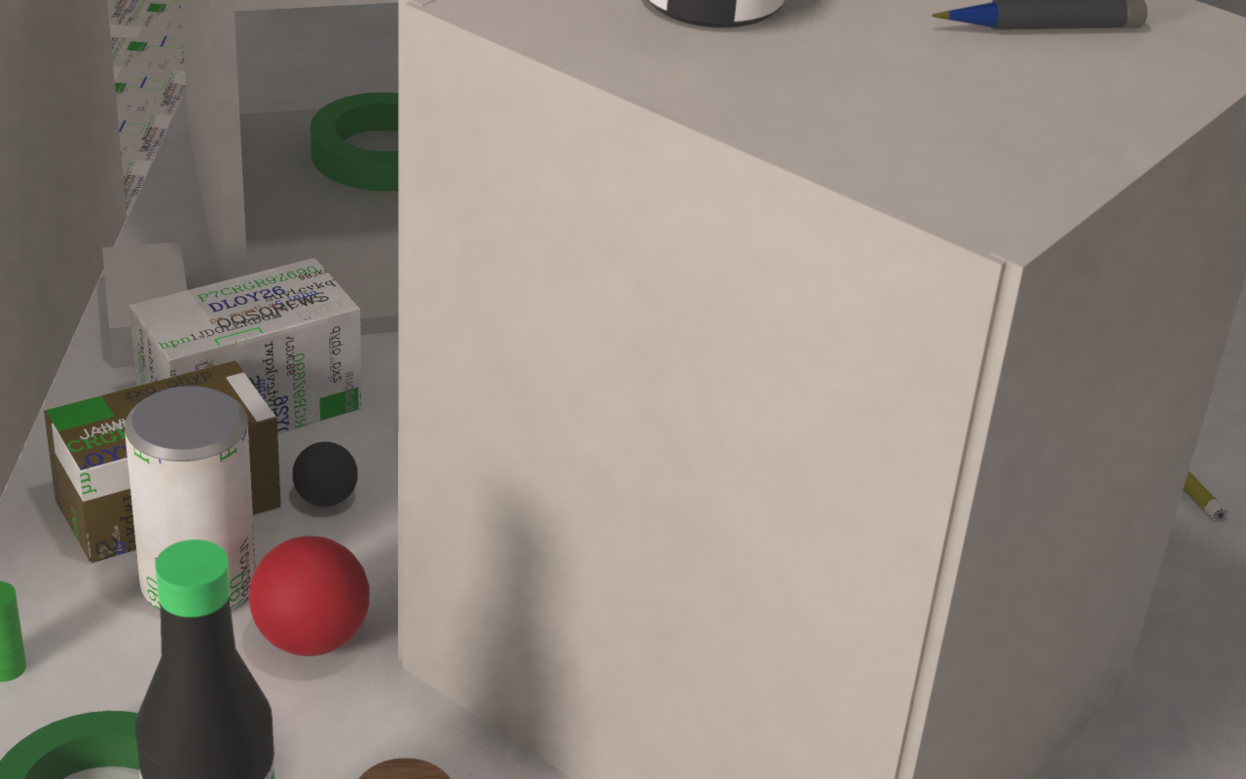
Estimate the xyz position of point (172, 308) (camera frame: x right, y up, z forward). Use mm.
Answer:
(-282, 51, 1259)

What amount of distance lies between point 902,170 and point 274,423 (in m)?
0.52

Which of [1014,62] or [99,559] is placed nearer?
[1014,62]

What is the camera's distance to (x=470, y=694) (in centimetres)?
109.7

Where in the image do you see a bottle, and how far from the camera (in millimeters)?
(201, 679), 861 millimeters

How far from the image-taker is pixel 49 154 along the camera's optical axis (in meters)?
1.87

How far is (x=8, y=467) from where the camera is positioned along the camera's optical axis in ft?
5.95

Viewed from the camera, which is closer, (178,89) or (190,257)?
(190,257)

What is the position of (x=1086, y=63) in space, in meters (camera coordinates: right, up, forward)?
(0.205, 0.144, 0.888)

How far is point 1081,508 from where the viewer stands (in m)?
0.94

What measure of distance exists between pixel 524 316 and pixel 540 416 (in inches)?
2.06

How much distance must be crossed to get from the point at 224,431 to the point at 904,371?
0.44m

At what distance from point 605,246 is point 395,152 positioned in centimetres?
67.4

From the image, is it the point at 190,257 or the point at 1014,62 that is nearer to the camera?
the point at 1014,62

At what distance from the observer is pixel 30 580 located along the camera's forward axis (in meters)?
1.17

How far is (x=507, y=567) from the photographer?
3.362 feet

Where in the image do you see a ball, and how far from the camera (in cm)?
[324, 473], 121.2 cm

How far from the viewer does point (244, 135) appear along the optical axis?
1.57 meters

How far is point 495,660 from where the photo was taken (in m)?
1.07
